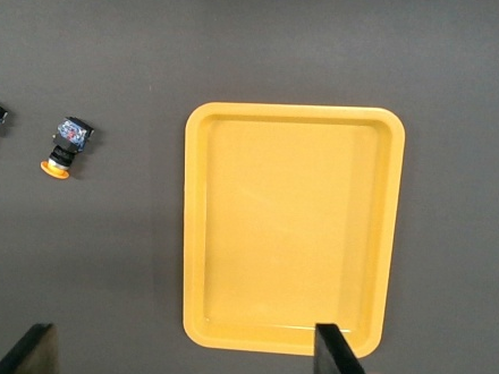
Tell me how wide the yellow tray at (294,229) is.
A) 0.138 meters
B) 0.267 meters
B)
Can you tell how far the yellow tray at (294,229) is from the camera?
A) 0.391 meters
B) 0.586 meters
B)
